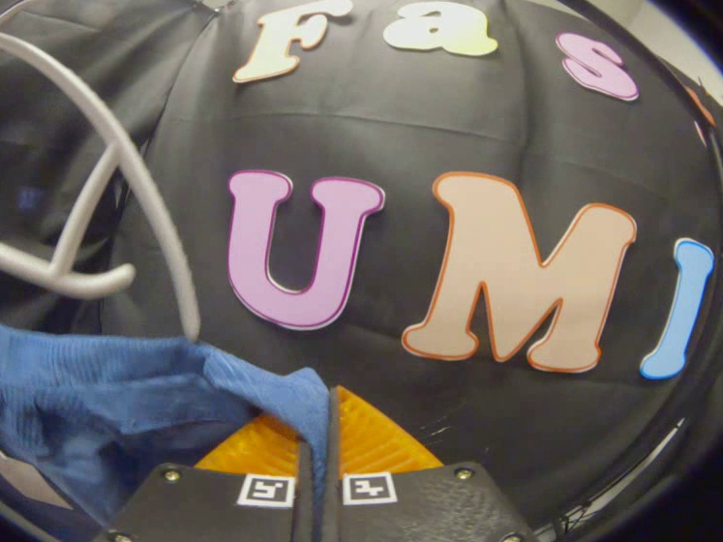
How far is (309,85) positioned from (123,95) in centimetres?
51.1

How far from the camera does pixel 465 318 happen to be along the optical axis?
0.425m

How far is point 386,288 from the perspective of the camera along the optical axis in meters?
0.451

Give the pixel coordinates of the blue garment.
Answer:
(85, 390)

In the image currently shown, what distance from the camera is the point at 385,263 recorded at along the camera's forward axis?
0.451 m

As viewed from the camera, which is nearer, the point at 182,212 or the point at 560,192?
the point at 560,192

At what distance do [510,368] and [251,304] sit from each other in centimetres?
43.4

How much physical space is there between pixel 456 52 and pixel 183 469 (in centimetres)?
70.9

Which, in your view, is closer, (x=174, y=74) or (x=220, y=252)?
(x=220, y=252)

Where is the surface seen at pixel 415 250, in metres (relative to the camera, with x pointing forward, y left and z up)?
(0.442, -0.079, 0.034)

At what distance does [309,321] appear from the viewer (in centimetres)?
46.6

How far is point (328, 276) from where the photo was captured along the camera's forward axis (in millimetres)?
464

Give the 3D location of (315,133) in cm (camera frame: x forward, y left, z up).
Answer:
(48.9, 7.6, 27.6)

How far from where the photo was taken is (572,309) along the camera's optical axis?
1.278ft

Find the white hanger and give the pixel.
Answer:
[88, 210]

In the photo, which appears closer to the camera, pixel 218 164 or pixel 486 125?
pixel 486 125

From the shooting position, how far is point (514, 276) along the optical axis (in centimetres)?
40.8

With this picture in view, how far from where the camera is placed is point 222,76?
562 millimetres

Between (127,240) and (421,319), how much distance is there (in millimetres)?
649
